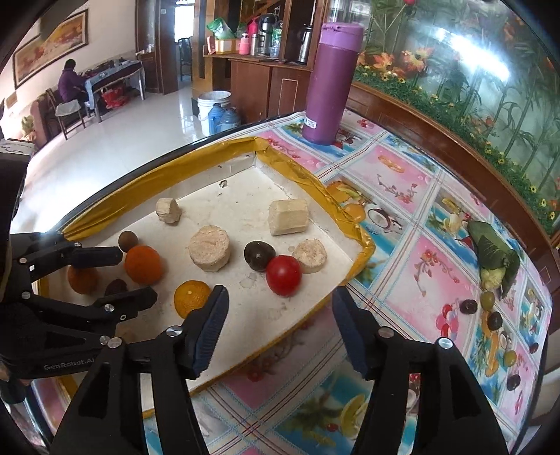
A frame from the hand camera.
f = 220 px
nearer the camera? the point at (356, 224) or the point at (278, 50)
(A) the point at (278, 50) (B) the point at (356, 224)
B
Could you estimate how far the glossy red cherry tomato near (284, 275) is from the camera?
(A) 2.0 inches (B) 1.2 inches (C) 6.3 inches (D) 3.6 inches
C
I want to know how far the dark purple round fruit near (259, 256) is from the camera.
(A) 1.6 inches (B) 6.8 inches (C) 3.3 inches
B
